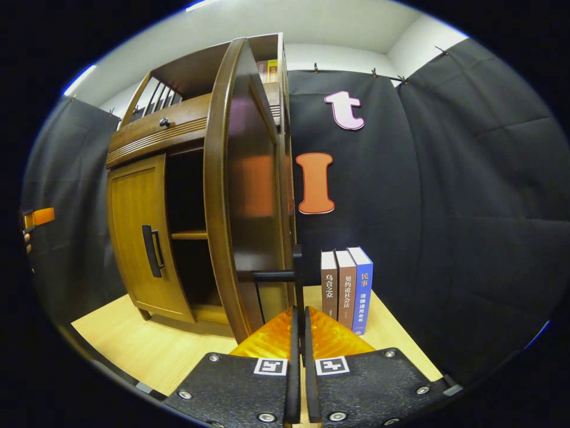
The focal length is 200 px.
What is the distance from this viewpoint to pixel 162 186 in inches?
15.91

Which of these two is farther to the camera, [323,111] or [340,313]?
[323,111]

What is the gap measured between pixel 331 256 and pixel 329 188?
1.557ft

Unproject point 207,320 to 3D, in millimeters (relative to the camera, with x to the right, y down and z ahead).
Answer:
(-242, 366, 460)

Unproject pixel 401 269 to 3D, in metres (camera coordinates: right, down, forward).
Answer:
(0.649, 0.352, 0.880)

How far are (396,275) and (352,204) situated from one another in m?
0.530

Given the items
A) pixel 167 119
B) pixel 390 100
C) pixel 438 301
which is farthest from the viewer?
pixel 390 100

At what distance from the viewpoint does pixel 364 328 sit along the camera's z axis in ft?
1.459

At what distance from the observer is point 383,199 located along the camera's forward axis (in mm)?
882

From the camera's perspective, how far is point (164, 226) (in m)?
0.417

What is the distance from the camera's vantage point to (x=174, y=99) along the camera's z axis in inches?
29.35

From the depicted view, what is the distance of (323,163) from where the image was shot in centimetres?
90.6

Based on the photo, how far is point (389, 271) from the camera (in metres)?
0.893

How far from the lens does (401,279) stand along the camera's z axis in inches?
34.69

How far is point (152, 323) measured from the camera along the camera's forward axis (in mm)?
489

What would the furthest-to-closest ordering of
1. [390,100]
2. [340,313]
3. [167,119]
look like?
[390,100] > [340,313] > [167,119]

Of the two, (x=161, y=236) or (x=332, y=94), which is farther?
(x=332, y=94)

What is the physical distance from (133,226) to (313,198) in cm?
78.1

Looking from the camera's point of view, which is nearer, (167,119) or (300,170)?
(167,119)

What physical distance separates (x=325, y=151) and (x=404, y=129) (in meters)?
0.527

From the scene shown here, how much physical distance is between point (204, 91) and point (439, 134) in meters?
1.280

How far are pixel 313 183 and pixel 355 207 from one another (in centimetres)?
25.4

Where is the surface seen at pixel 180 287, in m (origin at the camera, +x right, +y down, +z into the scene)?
(-0.295, 0.229, 0.437)
